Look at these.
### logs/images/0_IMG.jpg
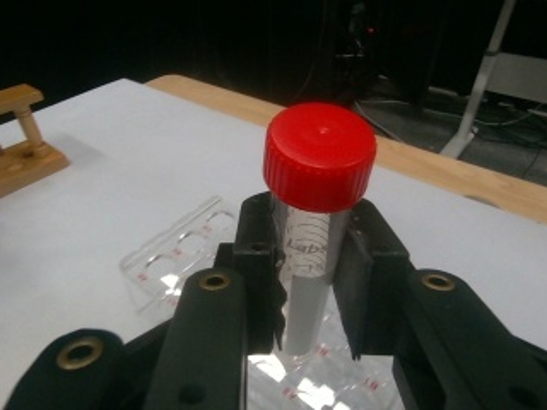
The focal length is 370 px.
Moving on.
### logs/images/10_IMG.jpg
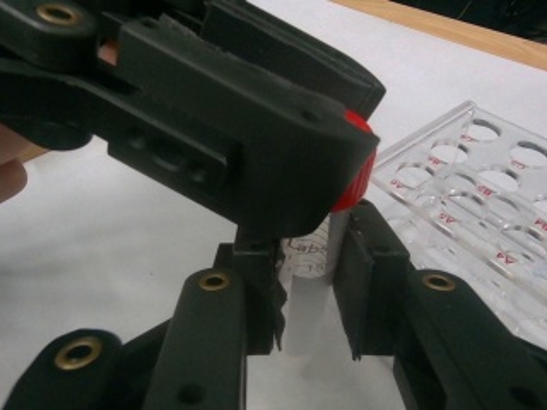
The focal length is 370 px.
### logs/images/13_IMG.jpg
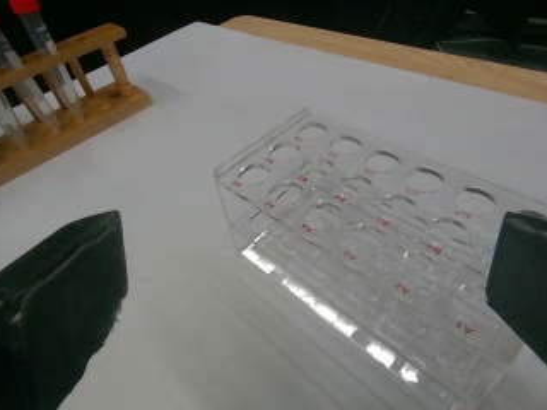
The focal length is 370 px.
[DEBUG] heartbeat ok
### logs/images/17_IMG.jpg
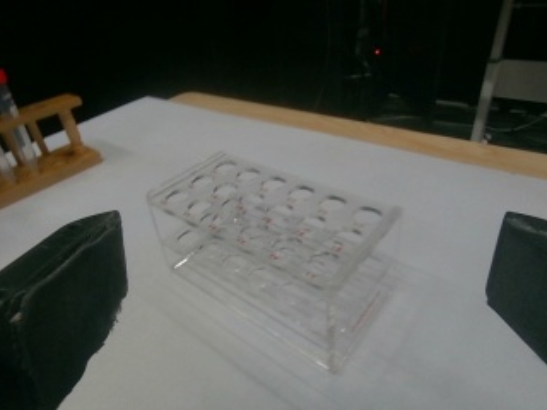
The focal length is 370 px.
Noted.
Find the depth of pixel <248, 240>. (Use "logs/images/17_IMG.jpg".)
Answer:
8.5 in
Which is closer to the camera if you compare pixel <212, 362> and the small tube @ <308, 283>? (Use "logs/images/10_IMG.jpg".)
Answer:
pixel <212, 362>
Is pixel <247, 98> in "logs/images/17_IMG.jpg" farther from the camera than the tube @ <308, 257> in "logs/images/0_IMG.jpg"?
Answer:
yes
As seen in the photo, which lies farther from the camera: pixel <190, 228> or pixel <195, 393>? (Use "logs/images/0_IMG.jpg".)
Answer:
pixel <190, 228>
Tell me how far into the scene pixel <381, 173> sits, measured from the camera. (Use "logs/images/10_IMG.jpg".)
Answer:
6.5 in
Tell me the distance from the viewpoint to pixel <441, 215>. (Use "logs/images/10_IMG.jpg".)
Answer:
5.8 in
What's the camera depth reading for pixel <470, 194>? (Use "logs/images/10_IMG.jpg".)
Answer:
6.1 in
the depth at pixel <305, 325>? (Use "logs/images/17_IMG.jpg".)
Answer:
9.6 in
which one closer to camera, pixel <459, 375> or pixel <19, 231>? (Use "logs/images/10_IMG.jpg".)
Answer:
pixel <459, 375>
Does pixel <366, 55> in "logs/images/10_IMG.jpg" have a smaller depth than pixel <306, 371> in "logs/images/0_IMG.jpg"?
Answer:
no
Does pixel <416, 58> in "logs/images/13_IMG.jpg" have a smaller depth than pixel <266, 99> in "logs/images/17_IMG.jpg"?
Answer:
yes
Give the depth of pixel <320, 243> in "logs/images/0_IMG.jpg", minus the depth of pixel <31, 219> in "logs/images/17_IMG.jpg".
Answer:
-12.3 in
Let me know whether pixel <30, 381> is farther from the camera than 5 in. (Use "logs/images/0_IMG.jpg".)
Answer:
no
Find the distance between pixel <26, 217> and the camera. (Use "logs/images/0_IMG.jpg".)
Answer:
13.4 in
